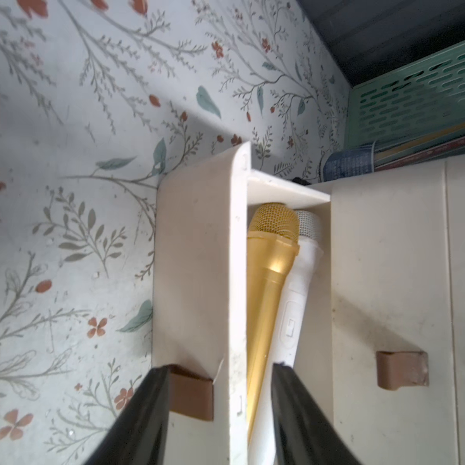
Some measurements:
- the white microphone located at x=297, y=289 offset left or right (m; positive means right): 0.072
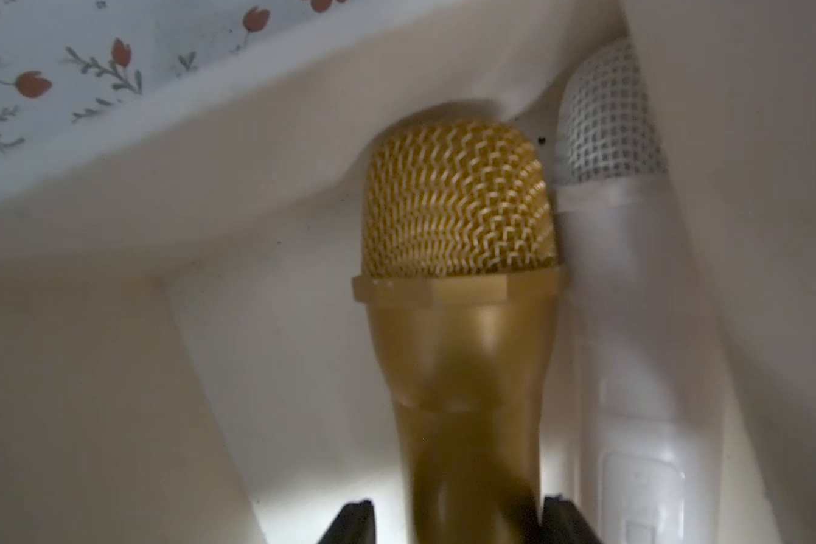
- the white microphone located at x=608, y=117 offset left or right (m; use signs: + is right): 0.031
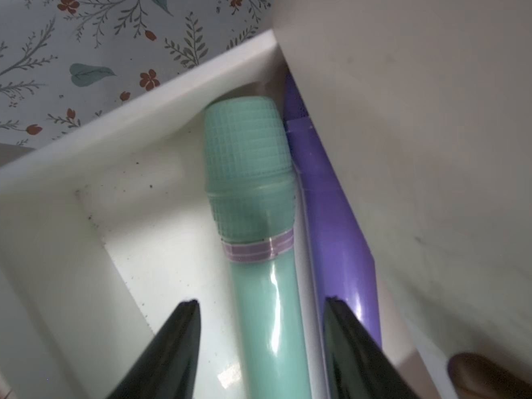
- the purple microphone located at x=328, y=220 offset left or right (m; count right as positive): 0.034
